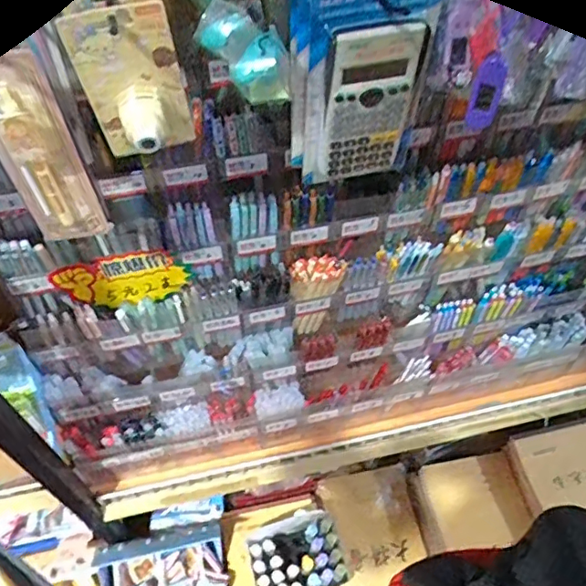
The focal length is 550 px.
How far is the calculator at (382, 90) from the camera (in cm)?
47.3
